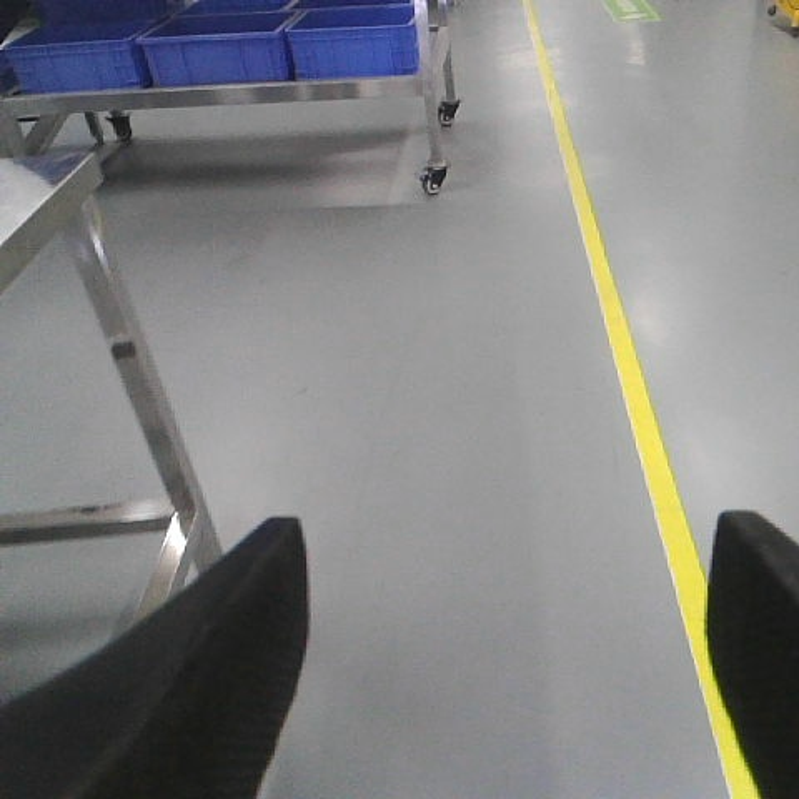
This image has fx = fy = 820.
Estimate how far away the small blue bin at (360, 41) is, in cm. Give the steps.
True size ≈ 41.5 cm
Endpoints: (291, 45), (417, 38)
Apparent size = √((417 − 291)² + (45 − 38)²) = 126 px
Depth = focal length × true size ÷ apparent size = 820 × 41.5 ÷ 126 = 270.1 cm
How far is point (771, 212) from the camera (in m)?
2.594
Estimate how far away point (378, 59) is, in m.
2.700
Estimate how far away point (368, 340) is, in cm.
209.0
